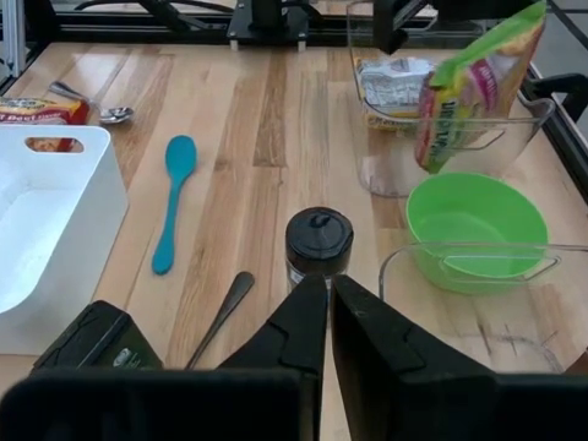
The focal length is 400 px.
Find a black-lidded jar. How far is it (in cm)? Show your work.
Location: (320, 232)
Edges: (285, 249), (350, 245)
Span in the image = √((350 - 285)² + (249 - 245)²) = 65 px
Physical span ≈ 4.1 cm
Distance = focal length × physical span / span in the image = 400 × 4.1 / 65 = 25.2 cm
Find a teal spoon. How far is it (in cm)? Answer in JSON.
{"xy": [181, 148], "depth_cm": 45.6}
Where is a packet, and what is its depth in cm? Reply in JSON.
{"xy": [469, 90], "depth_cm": 31.5}
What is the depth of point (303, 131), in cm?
49.8
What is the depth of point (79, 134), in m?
0.37
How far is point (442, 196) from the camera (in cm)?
38.9
